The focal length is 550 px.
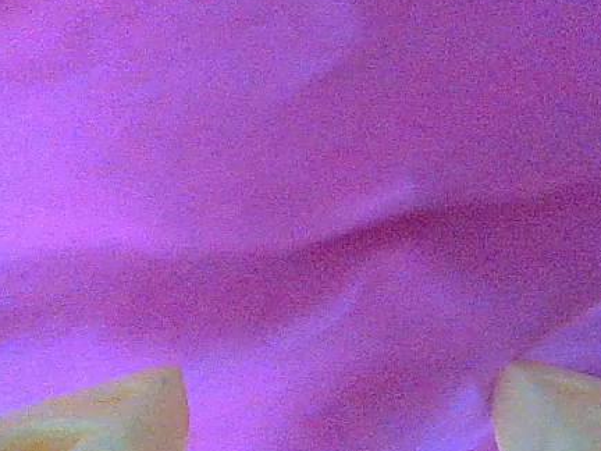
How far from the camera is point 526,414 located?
3.15 inches

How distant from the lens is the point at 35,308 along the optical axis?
130mm

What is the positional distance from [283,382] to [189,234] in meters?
0.04

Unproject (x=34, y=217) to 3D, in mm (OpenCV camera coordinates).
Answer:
(-59, -2, 124)

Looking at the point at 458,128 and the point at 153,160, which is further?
the point at 153,160

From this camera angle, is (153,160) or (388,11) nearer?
(388,11)

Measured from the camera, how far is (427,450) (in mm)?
116

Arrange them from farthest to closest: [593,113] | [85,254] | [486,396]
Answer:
[85,254] > [486,396] > [593,113]

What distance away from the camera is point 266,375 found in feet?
0.40

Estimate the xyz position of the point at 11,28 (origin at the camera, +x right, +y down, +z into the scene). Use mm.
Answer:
(-58, -40, 109)

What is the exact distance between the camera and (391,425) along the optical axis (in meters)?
0.12

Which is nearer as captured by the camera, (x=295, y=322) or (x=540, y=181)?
(x=540, y=181)

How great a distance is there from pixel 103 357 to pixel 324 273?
5.8 centimetres

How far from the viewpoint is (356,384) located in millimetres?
116

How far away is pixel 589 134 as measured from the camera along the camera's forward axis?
80 millimetres

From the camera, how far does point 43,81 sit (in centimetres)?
11.1

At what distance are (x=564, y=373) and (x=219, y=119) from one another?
7.3 cm

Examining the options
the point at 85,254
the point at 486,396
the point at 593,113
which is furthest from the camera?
the point at 85,254

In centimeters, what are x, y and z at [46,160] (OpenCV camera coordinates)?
(-5.4, -1.4, 11.8)

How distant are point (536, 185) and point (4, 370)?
0.12m

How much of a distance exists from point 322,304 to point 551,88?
5.9 centimetres

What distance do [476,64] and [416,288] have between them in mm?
42

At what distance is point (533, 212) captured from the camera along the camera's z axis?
8.8 cm
